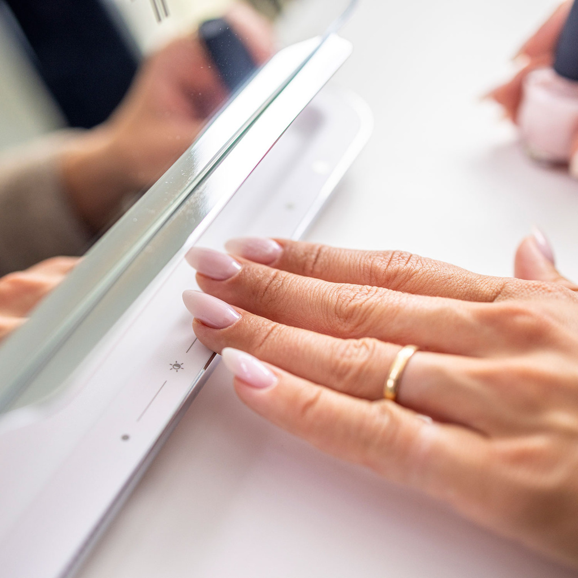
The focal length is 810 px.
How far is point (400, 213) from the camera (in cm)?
32.8
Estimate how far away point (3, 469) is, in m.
0.241
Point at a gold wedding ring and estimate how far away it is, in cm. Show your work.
Location: (398, 371)
Edges: (386, 399), (409, 345)
Span in pixels = √((409 - 386)² + (399 - 345)²) = 59 px
Real span ≈ 1.8 cm
Distance from the camera = focal length × real span / span in pixels = 810 × 1.8 / 59 = 24.7 cm
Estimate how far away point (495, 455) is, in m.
0.233
